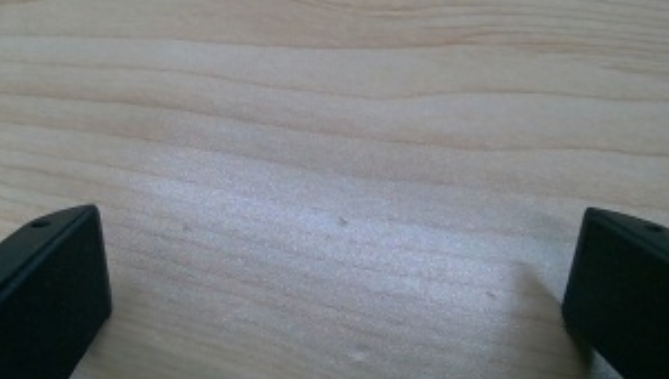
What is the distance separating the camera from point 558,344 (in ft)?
0.318

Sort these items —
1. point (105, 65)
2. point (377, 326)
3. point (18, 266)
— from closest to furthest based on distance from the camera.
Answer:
point (18, 266)
point (377, 326)
point (105, 65)

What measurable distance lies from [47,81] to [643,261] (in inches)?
5.11

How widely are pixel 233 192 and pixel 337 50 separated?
0.159 feet

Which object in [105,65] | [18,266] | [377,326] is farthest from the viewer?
[105,65]

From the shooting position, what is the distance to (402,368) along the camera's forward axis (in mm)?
92

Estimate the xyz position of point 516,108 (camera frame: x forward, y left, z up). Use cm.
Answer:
(12.3, -4.4, 2.0)

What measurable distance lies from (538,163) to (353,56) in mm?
52

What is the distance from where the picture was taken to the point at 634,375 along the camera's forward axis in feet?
0.248

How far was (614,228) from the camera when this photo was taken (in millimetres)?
79

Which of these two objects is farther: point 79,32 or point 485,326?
point 79,32

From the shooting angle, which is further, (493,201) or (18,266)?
(493,201)

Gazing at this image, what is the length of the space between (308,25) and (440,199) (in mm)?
59

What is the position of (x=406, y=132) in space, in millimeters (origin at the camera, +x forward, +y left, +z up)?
(117, -17, 13)

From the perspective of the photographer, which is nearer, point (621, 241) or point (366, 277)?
point (621, 241)

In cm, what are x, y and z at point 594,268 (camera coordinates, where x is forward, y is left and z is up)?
(8.2, -4.2, -1.3)

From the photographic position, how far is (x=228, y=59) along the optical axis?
0.124 metres

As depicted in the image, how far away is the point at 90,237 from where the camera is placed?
0.255ft

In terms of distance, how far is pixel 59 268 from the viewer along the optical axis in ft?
0.226

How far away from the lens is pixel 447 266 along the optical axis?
10.3cm

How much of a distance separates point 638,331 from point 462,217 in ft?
0.133

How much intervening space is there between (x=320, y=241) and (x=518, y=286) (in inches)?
1.64

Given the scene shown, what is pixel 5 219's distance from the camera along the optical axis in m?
0.099
